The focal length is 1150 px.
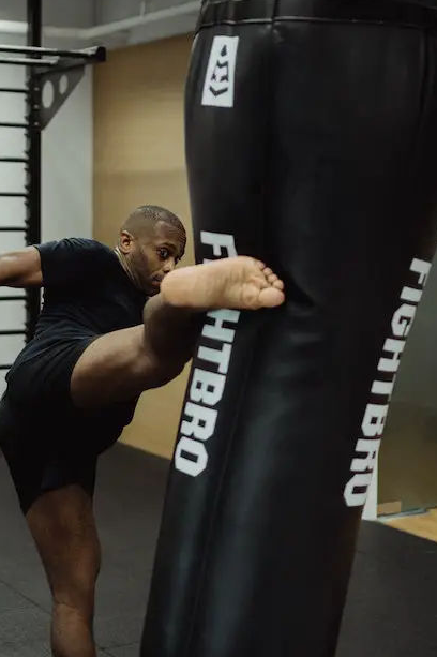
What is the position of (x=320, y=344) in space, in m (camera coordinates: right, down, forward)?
(0.14, 0.02, 1.62)

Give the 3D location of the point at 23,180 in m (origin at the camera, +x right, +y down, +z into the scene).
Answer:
(-1.17, -0.89, 6.89)

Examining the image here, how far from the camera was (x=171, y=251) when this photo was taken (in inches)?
102

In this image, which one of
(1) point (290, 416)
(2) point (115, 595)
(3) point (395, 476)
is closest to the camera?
(1) point (290, 416)

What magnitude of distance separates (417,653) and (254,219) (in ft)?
7.81

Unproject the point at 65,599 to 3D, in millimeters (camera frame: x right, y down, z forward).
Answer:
(-346, 615, 2603)

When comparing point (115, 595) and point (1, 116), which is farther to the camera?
point (1, 116)

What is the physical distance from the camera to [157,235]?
8.41ft

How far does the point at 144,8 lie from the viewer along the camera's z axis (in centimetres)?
657

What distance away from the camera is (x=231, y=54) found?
5.33 feet

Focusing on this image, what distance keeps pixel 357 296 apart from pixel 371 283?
0.03m

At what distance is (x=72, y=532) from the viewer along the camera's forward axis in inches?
101

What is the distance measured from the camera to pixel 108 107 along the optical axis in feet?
23.2

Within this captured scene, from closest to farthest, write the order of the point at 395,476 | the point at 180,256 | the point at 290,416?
the point at 290,416, the point at 180,256, the point at 395,476

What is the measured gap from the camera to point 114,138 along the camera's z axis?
23.0 feet

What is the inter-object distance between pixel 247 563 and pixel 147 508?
12.6ft

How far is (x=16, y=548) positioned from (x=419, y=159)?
11.4 ft

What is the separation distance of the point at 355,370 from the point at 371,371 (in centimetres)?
3

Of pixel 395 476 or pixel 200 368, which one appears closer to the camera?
pixel 200 368

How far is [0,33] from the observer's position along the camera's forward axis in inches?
270

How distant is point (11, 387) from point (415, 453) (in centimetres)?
335

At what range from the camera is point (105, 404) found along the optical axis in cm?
222
